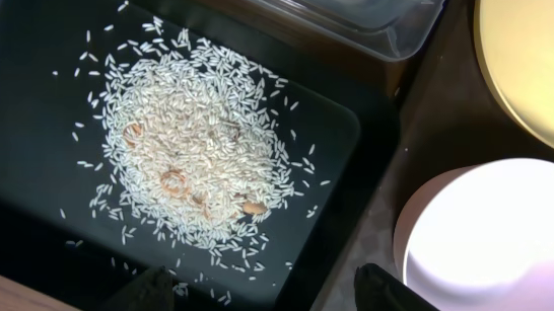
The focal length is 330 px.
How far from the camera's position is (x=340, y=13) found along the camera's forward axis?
207 mm

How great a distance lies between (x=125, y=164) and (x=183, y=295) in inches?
3.89

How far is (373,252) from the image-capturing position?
22.8 centimetres

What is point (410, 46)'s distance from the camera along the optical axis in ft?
0.70

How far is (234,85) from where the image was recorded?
21.3 cm

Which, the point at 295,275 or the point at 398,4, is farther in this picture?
the point at 295,275

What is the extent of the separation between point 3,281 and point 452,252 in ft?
1.03

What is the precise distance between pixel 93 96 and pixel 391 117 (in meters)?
0.18

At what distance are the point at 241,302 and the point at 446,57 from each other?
0.21 metres

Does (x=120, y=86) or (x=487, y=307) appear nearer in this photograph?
(x=120, y=86)

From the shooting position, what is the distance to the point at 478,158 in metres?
0.23

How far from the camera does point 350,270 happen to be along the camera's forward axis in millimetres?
229

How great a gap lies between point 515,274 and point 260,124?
0.20 metres

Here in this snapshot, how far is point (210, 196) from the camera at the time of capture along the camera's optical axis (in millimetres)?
212

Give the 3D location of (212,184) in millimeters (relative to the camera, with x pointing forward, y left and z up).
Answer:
(211, 42, -19)

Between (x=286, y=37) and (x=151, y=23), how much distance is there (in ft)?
0.28

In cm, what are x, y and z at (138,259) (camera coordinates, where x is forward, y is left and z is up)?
(22.1, 9.6, -7.2)

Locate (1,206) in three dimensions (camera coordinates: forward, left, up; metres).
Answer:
(0.213, 0.189, -0.035)

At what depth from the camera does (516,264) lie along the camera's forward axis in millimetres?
230

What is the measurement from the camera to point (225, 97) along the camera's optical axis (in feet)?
0.70
